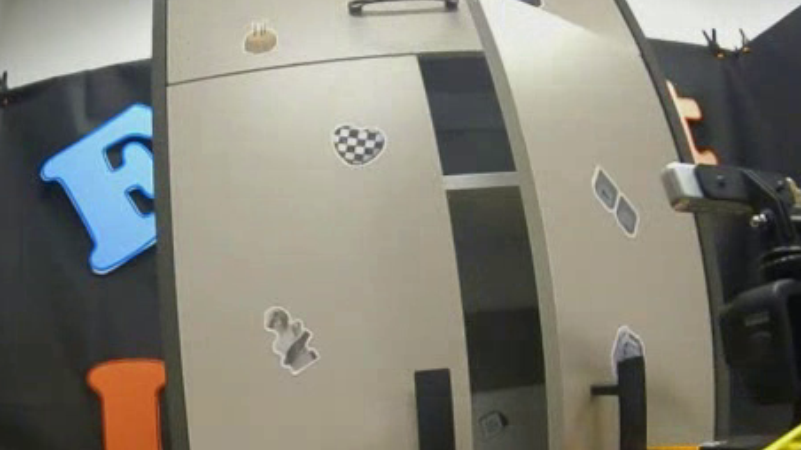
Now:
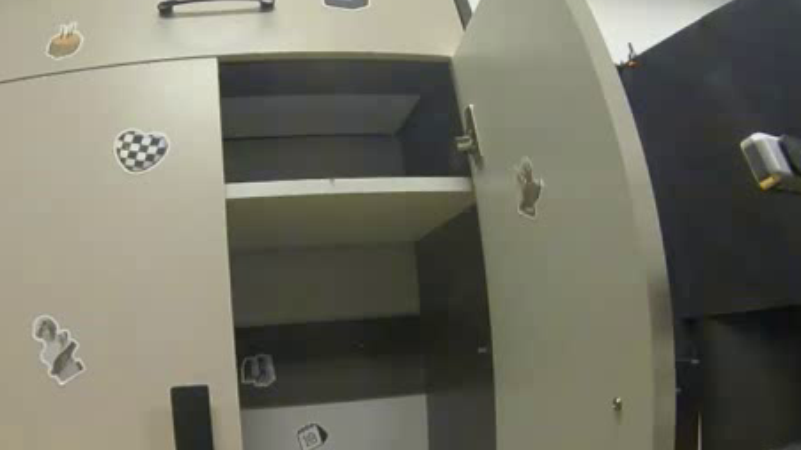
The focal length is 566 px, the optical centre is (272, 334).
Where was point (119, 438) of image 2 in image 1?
[356, 426]
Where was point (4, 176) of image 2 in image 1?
[220, 170]
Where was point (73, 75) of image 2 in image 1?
[275, 71]
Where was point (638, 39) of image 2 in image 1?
[750, 26]
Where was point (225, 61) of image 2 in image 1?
[424, 58]
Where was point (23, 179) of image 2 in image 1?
[242, 173]
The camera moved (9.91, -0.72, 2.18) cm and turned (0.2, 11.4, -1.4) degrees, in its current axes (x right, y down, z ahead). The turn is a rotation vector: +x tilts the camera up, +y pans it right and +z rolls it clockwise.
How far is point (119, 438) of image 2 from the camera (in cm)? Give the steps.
Match in image 1: (356, 426)
Lens distortion: too large to triangulate
Estimated depth ≈ 44.4 cm
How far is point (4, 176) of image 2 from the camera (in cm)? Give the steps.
Match in image 1: (220, 170)
Lens distortion: too large to triangulate
Estimated depth ≈ 44.3 cm
